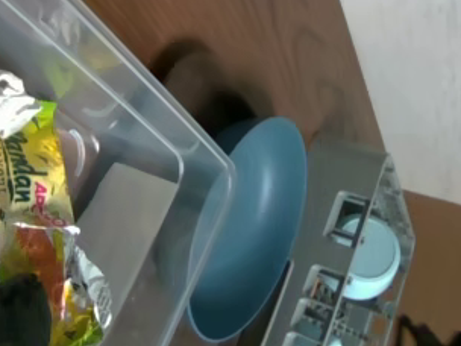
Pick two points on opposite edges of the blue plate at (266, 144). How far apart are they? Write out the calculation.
Actual span ≈ 19.9 cm
Edges: (232, 335), (270, 118)
Span in pixels = √((270 − 232)² + (335 − 118)²) = 220 px
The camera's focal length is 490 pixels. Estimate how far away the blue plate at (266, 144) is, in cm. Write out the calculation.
Depth = focal length × actual span ÷ span in pixels = 490 × 19.9 ÷ 220 = 44.3 cm
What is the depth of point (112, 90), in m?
0.23
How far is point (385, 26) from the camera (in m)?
0.66
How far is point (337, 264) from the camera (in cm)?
58.0
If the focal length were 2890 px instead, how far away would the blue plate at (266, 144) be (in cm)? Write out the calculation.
Depth = focal length × actual span ÷ span in pixels = 2890 × 19.9 ÷ 220 = 261.4 cm
